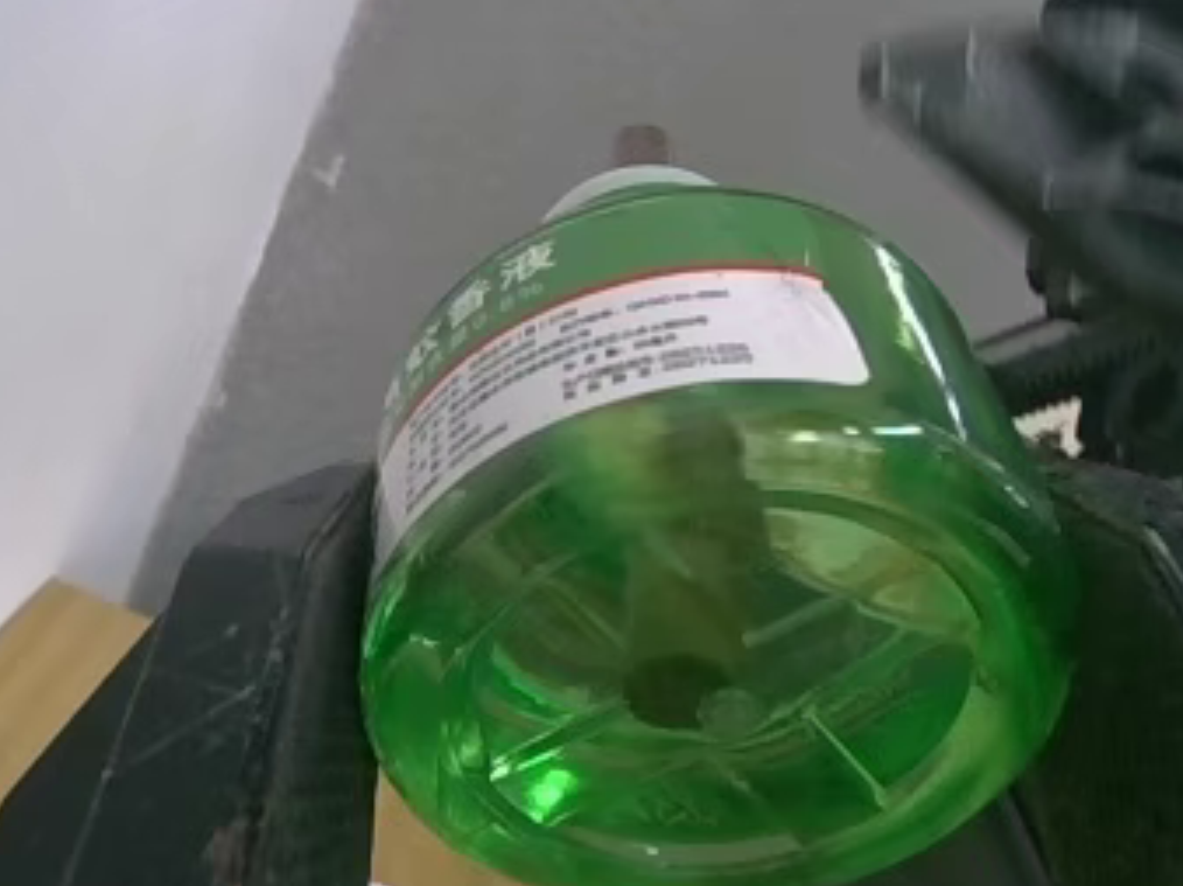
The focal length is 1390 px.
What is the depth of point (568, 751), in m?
0.09
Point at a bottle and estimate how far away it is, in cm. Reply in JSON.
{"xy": [722, 597], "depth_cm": 8.0}
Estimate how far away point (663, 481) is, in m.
0.08
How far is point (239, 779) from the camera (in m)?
0.06
